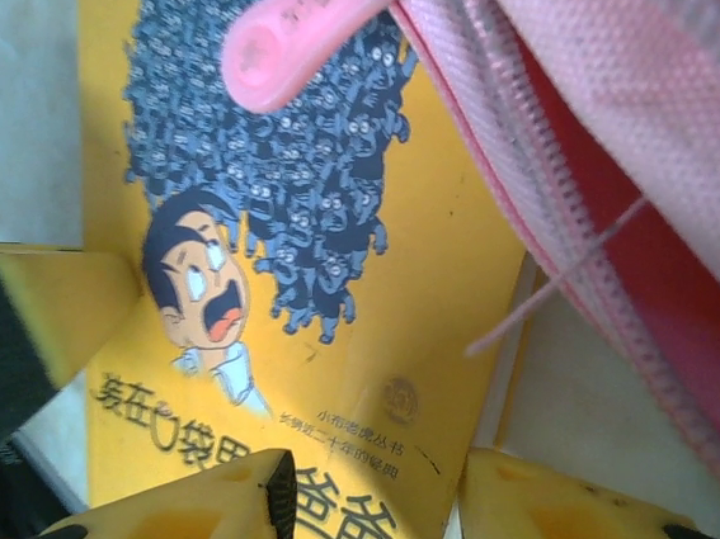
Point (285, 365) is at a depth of 11.6 centimeters.
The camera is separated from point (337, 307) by 10.7 centimeters.
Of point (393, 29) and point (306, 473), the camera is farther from point (306, 473).
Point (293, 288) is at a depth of 11.3 centimeters.
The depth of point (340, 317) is 10.6 centimeters.
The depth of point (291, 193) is 11.0 centimeters.
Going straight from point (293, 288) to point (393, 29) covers 5.6 centimeters.
